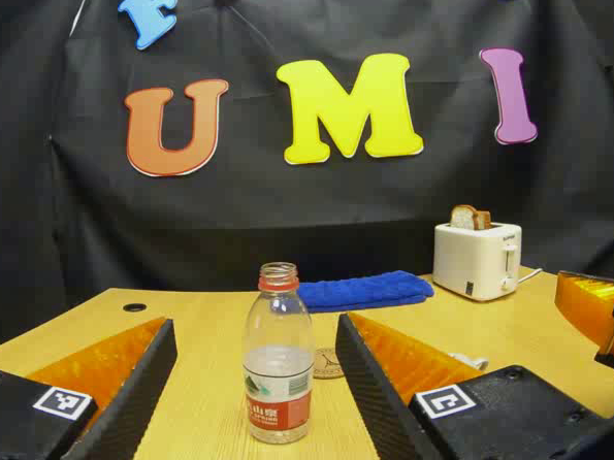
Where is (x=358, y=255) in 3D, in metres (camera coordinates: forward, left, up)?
(0.740, -0.118, -0.067)

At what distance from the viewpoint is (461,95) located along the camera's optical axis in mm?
676

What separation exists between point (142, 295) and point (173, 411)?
1.437 feet

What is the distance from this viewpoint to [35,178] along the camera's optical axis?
608mm

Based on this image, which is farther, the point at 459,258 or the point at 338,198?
the point at 338,198

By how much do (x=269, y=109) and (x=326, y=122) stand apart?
0.14 meters

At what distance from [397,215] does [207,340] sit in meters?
0.49

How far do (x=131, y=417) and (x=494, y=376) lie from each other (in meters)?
0.12

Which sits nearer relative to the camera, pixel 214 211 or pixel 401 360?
pixel 401 360

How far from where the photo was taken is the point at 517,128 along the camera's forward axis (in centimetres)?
65.6

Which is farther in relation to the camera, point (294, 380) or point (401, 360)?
point (294, 380)

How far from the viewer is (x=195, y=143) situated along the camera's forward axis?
708 mm

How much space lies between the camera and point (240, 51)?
0.70 m

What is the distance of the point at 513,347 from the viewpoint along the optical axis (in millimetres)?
382

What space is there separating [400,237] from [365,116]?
0.33m

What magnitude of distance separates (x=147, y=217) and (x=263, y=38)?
0.59 metres

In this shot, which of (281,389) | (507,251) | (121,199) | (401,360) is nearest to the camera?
(401,360)

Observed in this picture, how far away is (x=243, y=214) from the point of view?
2.350 feet

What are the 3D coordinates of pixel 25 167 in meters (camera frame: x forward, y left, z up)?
(0.576, 0.698, 0.148)

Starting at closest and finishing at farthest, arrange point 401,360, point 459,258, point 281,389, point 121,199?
1. point 401,360
2. point 281,389
3. point 459,258
4. point 121,199

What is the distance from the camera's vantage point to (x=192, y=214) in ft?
2.35

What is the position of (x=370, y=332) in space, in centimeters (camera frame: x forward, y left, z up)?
(14.3, -3.0, -5.4)

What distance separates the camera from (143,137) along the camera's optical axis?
0.70 metres
